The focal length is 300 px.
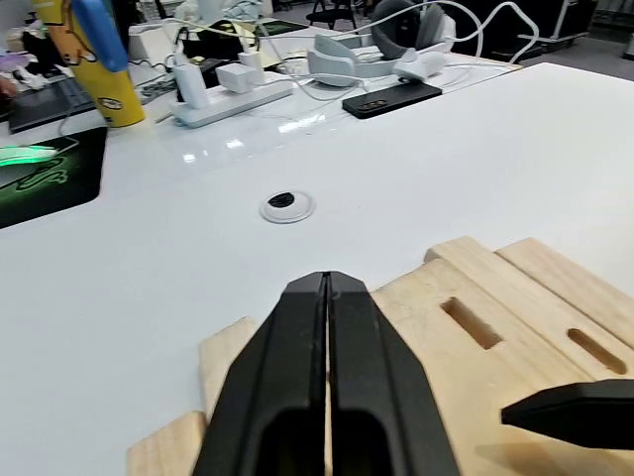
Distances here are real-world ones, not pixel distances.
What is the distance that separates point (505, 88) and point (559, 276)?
1.478 ft

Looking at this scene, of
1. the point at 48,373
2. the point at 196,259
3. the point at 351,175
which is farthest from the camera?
the point at 351,175

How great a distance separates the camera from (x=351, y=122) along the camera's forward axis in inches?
18.62

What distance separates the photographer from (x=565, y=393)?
113mm

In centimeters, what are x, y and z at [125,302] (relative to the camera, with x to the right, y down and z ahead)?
(-16.0, 3.4, 24.3)

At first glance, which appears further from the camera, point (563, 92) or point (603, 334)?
point (563, 92)

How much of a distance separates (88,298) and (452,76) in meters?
0.66

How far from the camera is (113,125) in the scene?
54.6 centimetres

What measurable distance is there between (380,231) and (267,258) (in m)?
0.11

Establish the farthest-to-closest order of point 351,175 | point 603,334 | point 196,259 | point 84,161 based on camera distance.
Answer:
point 84,161 → point 351,175 → point 196,259 → point 603,334

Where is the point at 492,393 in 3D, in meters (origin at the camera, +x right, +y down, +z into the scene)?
(0.084, 0.066, 0.149)

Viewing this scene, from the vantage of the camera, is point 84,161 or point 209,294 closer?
point 209,294

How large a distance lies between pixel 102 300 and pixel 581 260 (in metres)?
0.39

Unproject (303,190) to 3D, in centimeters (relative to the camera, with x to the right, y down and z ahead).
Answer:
(-2.2, -7.9, 33.9)

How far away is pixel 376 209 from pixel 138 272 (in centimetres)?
23.1

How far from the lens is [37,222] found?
34.4 centimetres

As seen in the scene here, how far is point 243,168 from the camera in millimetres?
392

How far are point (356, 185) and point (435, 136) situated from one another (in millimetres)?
158

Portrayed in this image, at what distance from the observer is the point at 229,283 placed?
0.25 m

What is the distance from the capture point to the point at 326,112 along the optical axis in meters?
0.51

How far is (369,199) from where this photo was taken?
0.32 m

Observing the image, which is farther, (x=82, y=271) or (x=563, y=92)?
(x=563, y=92)

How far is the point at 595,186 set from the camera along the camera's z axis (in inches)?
11.72
